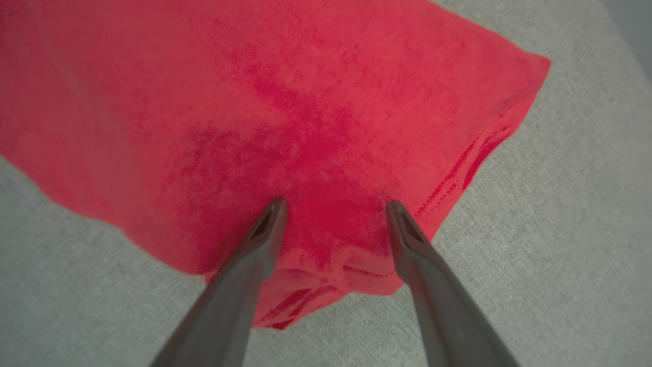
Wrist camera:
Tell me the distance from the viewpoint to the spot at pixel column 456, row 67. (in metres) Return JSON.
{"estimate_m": 0.125}

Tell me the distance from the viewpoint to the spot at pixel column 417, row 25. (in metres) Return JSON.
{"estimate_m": 0.124}

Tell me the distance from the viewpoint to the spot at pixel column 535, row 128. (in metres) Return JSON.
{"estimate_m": 0.143}

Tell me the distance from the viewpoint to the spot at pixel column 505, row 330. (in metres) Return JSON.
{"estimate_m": 0.140}

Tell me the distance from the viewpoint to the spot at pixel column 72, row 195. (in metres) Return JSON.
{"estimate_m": 0.113}

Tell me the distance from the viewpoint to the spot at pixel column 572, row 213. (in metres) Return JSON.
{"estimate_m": 0.147}

